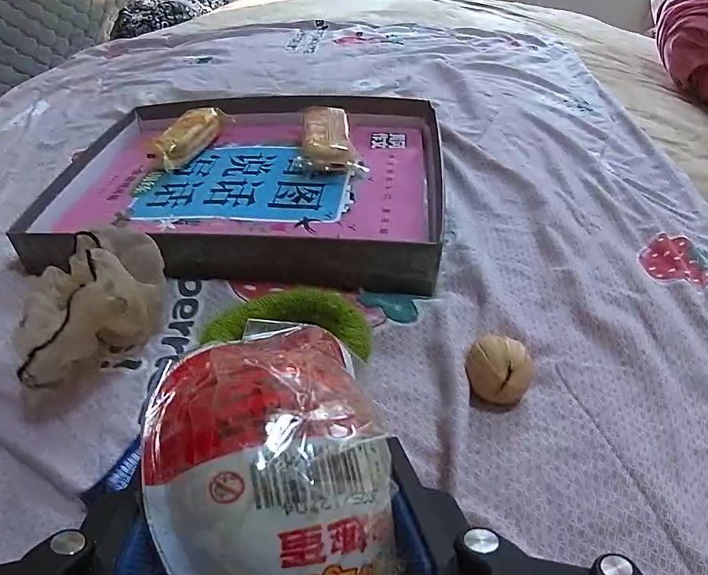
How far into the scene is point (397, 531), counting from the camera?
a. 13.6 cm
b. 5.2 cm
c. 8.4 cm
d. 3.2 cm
c.
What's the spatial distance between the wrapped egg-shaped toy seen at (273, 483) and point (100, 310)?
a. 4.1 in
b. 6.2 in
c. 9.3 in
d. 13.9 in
b.
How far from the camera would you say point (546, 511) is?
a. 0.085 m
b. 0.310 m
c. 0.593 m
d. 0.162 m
d.
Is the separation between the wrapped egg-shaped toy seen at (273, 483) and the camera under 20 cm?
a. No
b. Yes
b.
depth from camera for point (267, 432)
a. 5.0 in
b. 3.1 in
b.
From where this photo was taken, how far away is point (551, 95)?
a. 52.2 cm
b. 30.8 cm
a.
